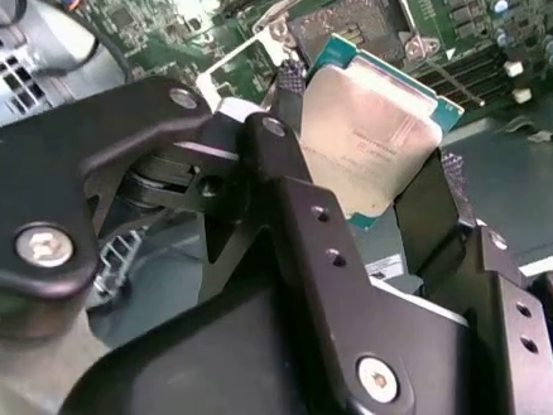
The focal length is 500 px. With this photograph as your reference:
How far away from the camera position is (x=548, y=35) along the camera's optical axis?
29.2 cm

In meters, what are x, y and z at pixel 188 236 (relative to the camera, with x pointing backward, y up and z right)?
(-0.413, -0.023, -0.070)

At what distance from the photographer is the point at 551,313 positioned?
4.07 inches

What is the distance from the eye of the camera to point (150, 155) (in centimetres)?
10.0

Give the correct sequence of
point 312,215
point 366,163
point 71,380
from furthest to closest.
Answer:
point 366,163, point 312,215, point 71,380

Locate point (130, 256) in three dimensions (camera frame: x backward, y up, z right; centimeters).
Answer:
(-38.4, -3.6, -10.7)

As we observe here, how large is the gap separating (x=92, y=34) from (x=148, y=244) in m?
0.164

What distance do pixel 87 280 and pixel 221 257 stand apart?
0.129 ft

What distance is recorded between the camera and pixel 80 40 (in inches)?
13.41

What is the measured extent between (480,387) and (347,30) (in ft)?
0.873

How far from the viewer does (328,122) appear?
140 millimetres

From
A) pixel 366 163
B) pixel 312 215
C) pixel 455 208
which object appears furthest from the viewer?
pixel 366 163

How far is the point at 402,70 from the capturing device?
314mm

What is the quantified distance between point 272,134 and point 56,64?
11.76 inches

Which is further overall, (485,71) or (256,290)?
(485,71)

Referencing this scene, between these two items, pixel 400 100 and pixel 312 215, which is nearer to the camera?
pixel 312 215

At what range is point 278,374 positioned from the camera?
0.067 meters

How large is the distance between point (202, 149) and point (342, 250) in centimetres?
3.8

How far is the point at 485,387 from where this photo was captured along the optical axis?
76 millimetres

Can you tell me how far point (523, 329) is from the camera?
3.35 inches

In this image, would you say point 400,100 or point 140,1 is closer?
point 400,100

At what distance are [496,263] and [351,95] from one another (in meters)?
0.058

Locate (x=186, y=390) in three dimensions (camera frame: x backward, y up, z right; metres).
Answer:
(-0.060, -0.021, -0.010)
